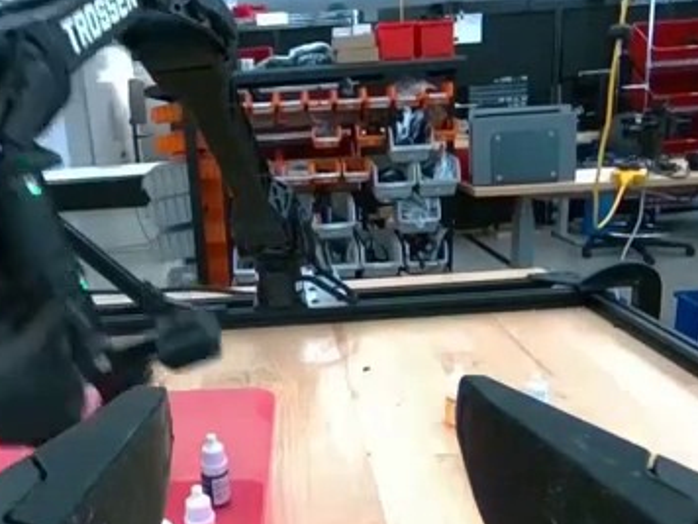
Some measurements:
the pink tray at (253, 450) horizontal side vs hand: Left.
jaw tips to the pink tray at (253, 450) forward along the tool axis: 0.305 meters.
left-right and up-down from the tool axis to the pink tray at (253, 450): Left by 0.012 meters and down by 0.221 meters.
